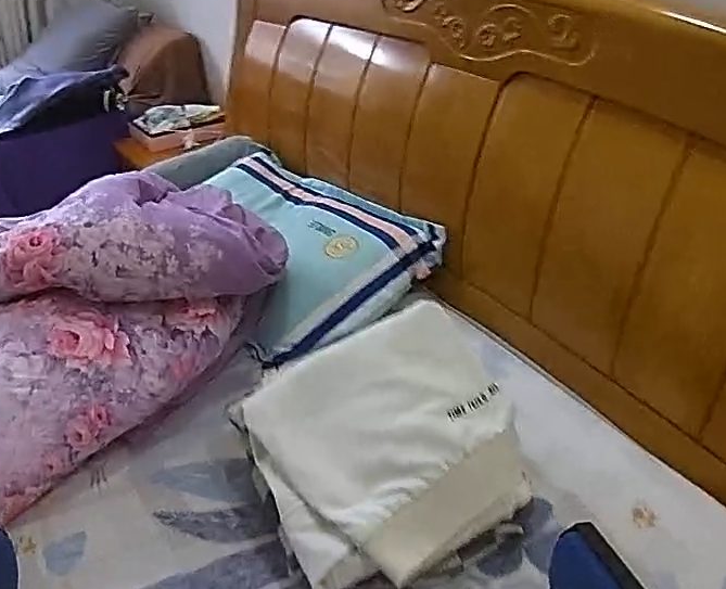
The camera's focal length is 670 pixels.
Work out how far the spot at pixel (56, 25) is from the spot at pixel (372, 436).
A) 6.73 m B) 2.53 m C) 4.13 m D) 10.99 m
B
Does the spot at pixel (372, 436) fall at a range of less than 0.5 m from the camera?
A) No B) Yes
A
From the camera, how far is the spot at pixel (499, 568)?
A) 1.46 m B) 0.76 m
B
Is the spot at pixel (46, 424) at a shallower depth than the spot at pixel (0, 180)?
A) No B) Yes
B
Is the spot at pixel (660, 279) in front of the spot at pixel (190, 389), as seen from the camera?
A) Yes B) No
A
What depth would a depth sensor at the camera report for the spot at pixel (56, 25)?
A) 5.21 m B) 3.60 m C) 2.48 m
C
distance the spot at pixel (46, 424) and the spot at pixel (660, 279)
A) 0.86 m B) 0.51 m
A
